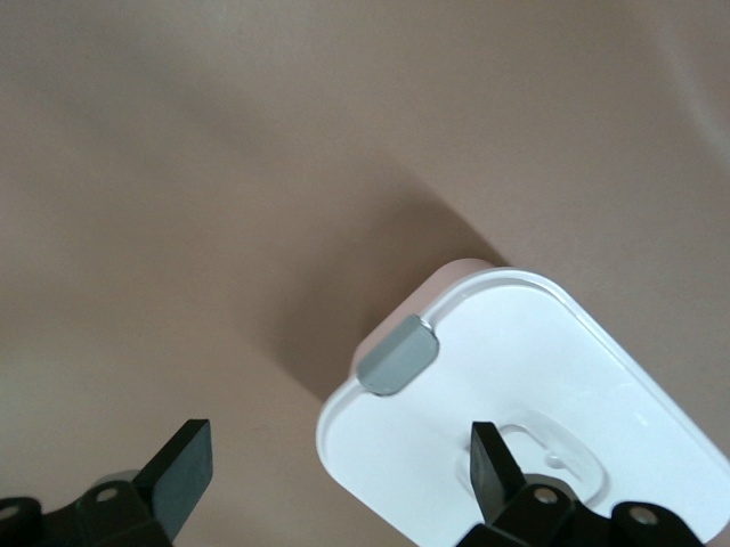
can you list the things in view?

a pale pink container with a white lid and a grey latch, sitting on a plain beige-brown surface, plus the gripper's two black fingers.

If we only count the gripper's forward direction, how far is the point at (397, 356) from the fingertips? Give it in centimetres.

15.3 cm

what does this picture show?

a gripper's dark fingers are over a smooth tan surface, with one of them above a lidded container that casts a soft shadow.

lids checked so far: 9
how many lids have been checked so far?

9 lids

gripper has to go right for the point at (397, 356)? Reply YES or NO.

YES

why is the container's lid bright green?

it isn't green, the lid is white

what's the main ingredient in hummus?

chickpeas

